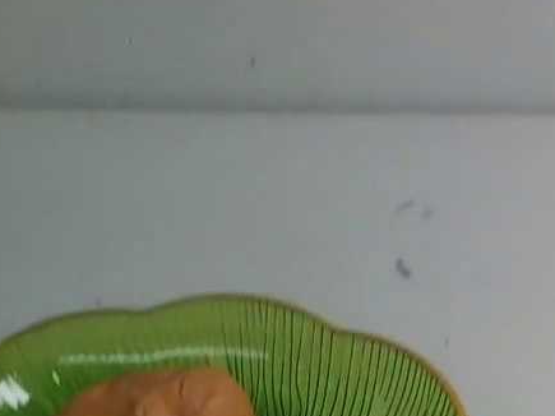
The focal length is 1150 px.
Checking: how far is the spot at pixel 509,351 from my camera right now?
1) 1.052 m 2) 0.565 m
2
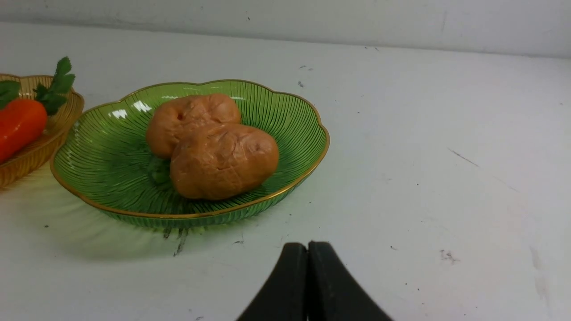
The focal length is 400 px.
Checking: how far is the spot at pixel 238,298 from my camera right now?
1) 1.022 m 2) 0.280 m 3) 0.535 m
2
